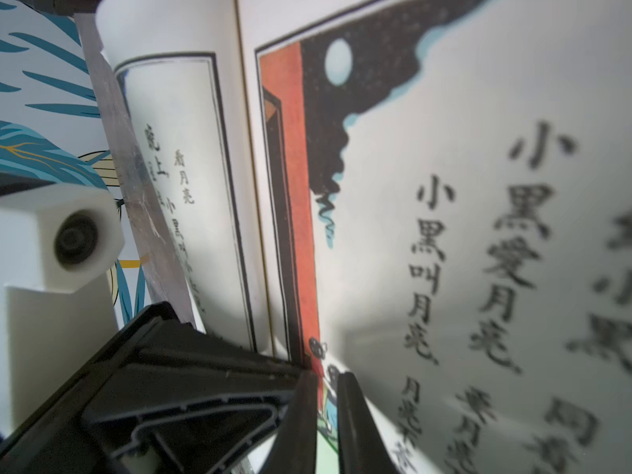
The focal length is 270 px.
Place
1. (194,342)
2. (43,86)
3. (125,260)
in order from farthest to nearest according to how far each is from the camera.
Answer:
(125,260)
(43,86)
(194,342)

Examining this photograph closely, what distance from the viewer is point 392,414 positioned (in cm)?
8.6

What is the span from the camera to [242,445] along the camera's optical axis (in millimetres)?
119

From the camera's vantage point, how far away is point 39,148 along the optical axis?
471mm

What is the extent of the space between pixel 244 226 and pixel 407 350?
2.97 inches

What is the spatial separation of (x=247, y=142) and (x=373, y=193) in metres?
0.061

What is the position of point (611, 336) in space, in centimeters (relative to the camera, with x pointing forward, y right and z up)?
(4.2, 4.8, -1.5)

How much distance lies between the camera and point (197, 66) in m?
0.092

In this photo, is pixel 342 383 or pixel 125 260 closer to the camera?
pixel 342 383

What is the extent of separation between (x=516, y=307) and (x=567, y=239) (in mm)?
15

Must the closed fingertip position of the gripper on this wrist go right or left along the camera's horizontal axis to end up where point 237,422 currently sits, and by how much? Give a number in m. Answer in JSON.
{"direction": "left", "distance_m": 0.040}

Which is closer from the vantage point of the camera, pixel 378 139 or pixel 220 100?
pixel 378 139

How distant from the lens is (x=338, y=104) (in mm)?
68

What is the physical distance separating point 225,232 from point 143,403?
2.60 inches

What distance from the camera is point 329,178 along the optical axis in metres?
0.079

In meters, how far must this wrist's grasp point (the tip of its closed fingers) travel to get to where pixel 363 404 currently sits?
0.022

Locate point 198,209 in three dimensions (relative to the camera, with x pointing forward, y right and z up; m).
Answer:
(0.111, -0.048, 0.011)

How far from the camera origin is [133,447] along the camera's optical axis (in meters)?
0.106

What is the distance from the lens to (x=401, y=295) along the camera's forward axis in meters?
0.071

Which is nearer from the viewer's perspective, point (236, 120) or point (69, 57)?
point (236, 120)

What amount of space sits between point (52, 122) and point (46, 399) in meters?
0.567

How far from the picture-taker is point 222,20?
90 millimetres

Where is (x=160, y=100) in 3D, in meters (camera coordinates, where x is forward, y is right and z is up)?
(0.101, -0.058, 0.047)

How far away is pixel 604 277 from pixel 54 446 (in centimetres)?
15.6

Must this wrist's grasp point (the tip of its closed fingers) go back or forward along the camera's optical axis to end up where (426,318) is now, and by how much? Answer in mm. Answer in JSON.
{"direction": "back", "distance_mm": 29}

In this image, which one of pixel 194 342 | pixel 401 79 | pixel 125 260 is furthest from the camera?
pixel 125 260

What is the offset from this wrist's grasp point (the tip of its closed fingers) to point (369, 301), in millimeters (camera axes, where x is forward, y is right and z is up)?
(-15, 12, 31)
